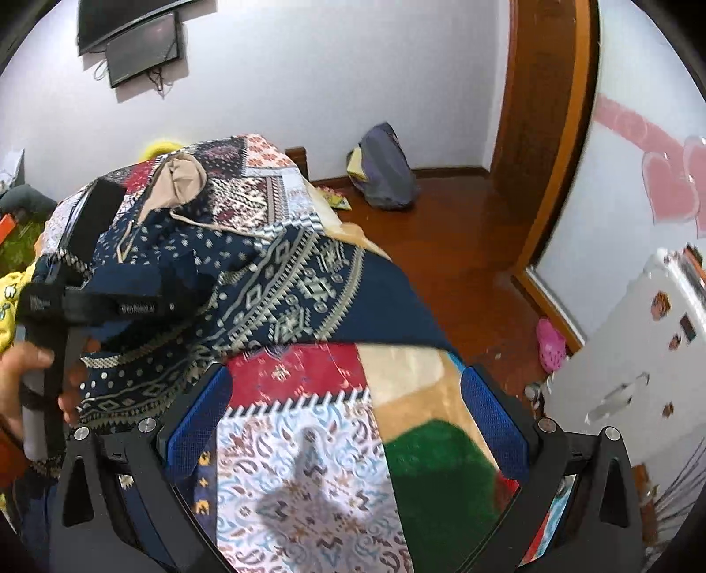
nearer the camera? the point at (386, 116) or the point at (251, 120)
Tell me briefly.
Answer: The point at (251, 120), I think.
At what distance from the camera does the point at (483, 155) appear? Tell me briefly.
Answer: Approximately 162.1 cm.
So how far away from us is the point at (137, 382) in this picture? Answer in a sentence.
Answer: I'd estimate 19.4 cm.
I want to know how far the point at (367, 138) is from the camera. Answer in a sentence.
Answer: The camera is 122.8 cm from the point at (367, 138).
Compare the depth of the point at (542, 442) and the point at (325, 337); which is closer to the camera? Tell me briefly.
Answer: Going with the point at (542, 442).
